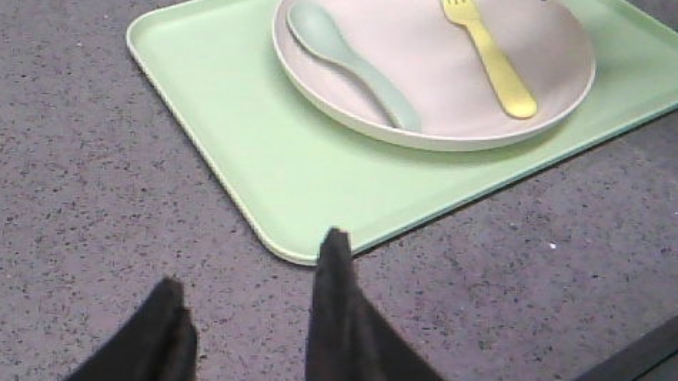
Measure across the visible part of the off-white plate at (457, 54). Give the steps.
Physical span ≈ 22.1 cm
Edges: (273, 29), (592, 74)
Span in the image = √((592 − 273)² + (74 − 29)²) = 322 px
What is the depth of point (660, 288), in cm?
38.3
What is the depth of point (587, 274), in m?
0.39
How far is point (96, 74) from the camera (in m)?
0.51
